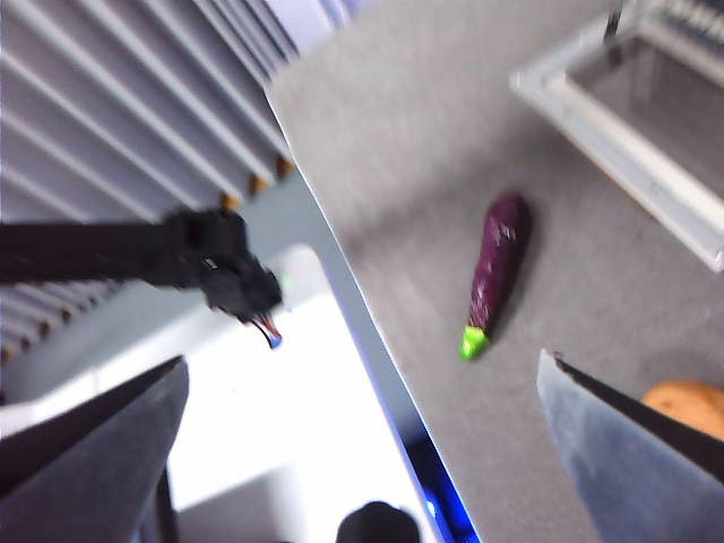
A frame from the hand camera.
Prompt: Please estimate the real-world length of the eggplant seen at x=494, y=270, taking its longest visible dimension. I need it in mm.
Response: Approx. 158 mm.

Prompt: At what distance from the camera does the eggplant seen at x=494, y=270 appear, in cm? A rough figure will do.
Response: Approx. 47 cm.

